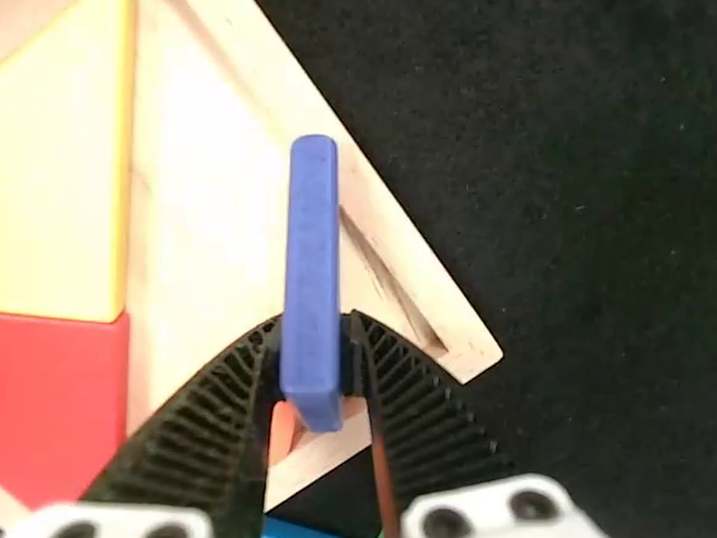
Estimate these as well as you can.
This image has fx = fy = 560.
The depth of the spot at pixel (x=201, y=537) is 7.3 cm.
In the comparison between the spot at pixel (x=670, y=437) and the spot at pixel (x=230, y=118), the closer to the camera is the spot at pixel (x=230, y=118).
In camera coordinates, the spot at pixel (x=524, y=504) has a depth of 7.9 cm.
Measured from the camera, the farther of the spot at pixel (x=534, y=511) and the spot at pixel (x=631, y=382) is the spot at pixel (x=631, y=382).
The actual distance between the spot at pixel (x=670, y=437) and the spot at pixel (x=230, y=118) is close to 14.1 cm.
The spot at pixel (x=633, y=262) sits 13.5 cm from the camera.
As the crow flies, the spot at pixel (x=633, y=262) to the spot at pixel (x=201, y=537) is 11.2 cm.
